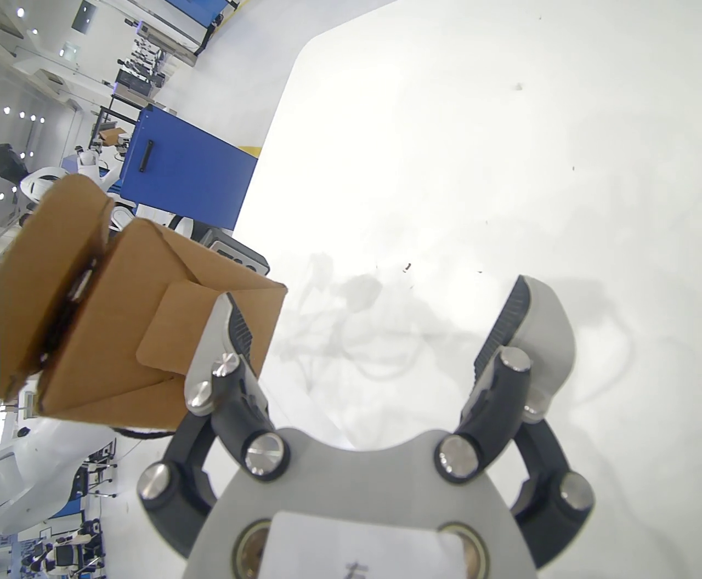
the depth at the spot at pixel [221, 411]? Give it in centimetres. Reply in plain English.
Looking through the camera, the spot at pixel [221, 411] is about 7.0 cm away.

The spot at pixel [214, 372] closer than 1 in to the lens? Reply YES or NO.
NO

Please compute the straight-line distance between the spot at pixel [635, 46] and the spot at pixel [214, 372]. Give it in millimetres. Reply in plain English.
The straight-line distance between the spot at pixel [635, 46] and the spot at pixel [214, 372] is 363 mm.

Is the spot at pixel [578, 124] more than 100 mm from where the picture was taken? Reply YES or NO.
YES

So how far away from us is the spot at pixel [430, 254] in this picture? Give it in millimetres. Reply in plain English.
The camera is separated from the spot at pixel [430, 254] by 276 mm.

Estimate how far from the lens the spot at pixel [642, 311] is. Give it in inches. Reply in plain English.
From the lens, the spot at pixel [642, 311] is about 6.6 in away.

